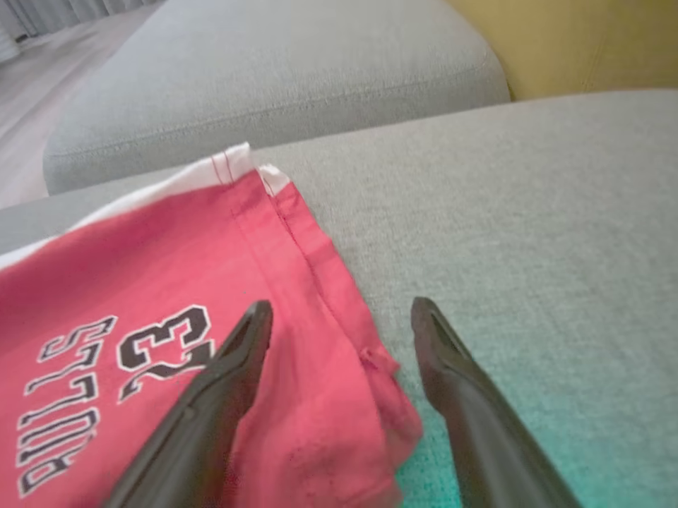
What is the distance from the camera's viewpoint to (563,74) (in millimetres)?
348

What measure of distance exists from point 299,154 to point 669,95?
0.258 m

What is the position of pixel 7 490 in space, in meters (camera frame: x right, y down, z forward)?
(-0.092, 0.065, 0.085)

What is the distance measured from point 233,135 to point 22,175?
1.225 metres

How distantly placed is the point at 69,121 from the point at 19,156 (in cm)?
121.6

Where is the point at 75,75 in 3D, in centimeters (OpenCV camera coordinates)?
(-135.9, -92.0, 180.6)

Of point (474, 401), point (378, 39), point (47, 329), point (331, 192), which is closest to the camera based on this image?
point (474, 401)

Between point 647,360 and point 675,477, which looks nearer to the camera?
point 675,477

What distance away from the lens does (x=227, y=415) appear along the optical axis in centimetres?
7.1

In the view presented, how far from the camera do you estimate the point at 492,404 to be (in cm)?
6.8

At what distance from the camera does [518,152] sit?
18.6cm

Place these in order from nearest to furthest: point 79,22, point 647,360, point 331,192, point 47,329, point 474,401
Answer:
point 474,401
point 647,360
point 47,329
point 331,192
point 79,22

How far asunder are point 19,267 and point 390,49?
1.227ft

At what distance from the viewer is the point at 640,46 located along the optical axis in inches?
11.71

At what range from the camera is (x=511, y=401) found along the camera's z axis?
9.5cm

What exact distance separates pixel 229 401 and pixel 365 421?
3.5 cm

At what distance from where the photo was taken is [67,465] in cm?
8.6

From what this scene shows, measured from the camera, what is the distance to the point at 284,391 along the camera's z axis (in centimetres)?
9.7

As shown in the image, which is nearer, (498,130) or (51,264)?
(51,264)

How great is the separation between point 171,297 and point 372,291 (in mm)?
76

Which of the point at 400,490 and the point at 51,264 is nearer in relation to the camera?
the point at 400,490

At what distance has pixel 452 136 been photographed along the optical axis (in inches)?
8.33

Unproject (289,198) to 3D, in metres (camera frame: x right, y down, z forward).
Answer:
(-0.022, -0.025, 0.159)
